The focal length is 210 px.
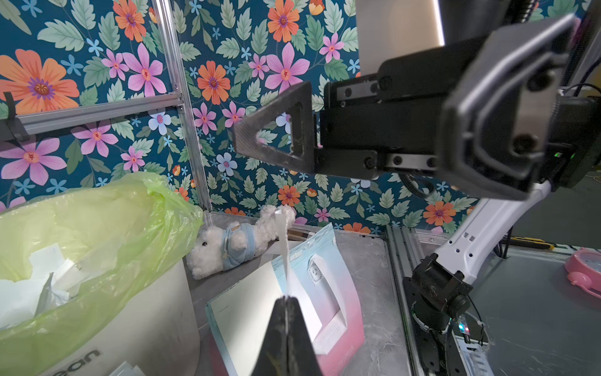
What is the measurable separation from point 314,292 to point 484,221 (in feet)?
0.98

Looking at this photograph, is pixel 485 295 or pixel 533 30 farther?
pixel 485 295

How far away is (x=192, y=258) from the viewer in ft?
1.72

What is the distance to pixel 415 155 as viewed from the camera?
0.435 feet

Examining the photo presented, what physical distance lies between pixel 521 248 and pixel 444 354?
50.6 centimetres

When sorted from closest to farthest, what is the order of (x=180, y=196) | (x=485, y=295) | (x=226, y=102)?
1. (x=180, y=196)
2. (x=485, y=295)
3. (x=226, y=102)

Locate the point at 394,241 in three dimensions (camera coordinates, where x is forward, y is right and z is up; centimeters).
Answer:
(69.2, 34.4, -15.9)

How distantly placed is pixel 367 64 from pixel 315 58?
512 mm

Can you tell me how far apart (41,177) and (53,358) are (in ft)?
1.35

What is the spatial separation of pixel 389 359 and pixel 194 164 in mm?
815

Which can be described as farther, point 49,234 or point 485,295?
point 485,295

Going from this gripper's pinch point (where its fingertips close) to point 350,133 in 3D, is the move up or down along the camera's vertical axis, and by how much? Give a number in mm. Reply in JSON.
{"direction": "up", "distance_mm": 90}

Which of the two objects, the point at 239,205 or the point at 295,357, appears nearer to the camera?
the point at 295,357

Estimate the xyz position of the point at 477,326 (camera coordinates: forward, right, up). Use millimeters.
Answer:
(448, 401, -274)

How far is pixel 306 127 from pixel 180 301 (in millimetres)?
324

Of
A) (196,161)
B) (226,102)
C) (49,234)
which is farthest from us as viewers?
(196,161)

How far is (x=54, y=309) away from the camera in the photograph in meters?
0.18

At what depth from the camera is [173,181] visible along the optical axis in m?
0.76

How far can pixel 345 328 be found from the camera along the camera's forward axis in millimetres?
339

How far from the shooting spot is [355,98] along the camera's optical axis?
15.5cm

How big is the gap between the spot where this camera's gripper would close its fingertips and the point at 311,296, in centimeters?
26.5

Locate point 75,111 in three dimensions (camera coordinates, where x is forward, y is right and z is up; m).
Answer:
(0.429, -0.439, 0.150)

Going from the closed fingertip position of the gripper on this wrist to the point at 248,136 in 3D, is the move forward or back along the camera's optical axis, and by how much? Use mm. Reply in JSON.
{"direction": "forward", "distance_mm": 39}

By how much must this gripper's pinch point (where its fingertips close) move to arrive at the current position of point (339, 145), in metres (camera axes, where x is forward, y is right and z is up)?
(0.072, 0.039, 0.084)

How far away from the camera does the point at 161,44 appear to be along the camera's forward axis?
645 millimetres

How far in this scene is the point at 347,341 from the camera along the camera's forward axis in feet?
1.15

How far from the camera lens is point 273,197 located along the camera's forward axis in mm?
839
